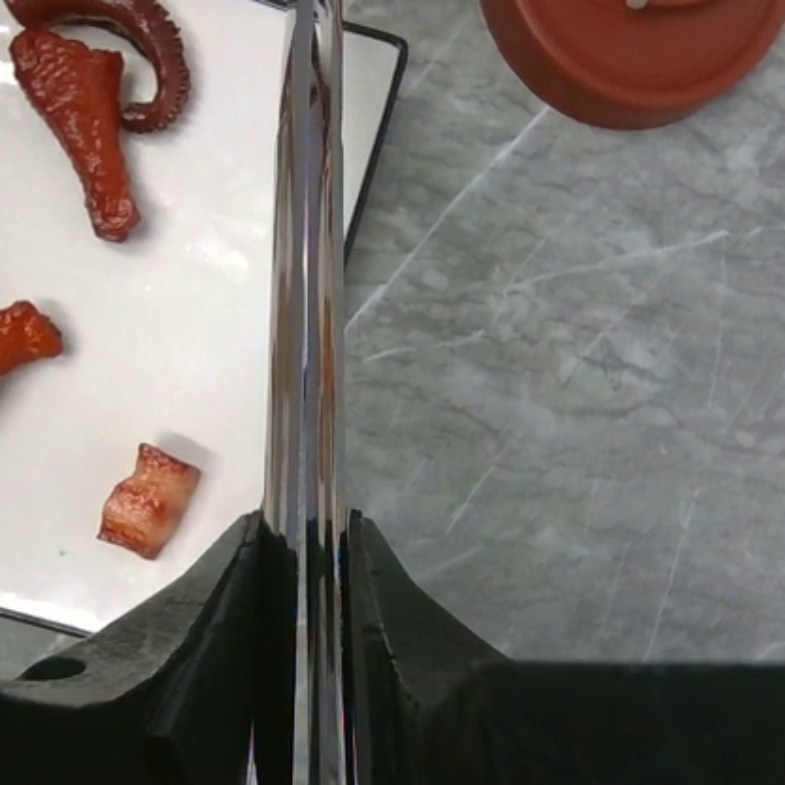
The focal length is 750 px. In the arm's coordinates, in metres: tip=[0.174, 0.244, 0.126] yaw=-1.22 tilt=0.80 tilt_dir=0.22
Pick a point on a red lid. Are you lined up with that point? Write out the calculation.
Red lid: at (621, 61)
Going straight down, the gripper lands at: (277, 469)
Offset right in the picture: about 0.121 m
Offset up in the picture: about 0.143 m
Picture right, in the arm's axes = (cos(yaw), sin(yaw)) = (cos(-1.22), sin(-1.22)) = (0.344, -0.939)
Picture up, in the arm's axes = (-sin(yaw), cos(yaw)) = (0.939, 0.344)
Move = offset right * picture right + offset up * picture up = 0.121 * (0.344, -0.939) + 0.143 * (0.939, 0.344) = (0.176, -0.064) m
Goal = tip + move = (0.174, 0.244) + (0.176, -0.064) = (0.350, 0.180) m
Distance to move = sqrt(0.176^2 + (-0.064)^2) = 0.187 m
Lined up (within 0.02 m)? 0.187 >= 0.02, so no
